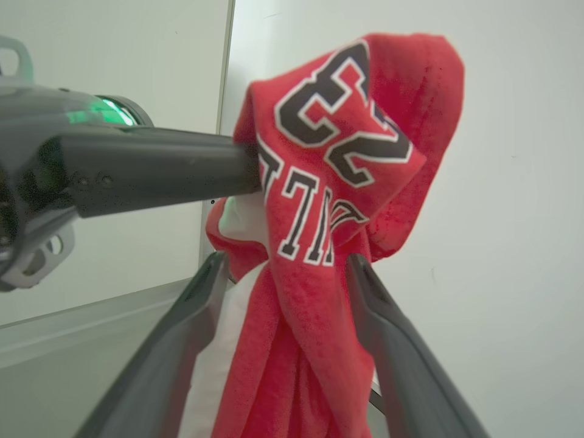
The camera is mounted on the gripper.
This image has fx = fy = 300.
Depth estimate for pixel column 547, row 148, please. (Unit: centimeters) 43.3
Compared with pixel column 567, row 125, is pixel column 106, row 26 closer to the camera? No
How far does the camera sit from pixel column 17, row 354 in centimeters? 52.0
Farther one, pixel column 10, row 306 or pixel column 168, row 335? pixel column 10, row 306
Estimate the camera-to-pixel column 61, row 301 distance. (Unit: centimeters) 57.4
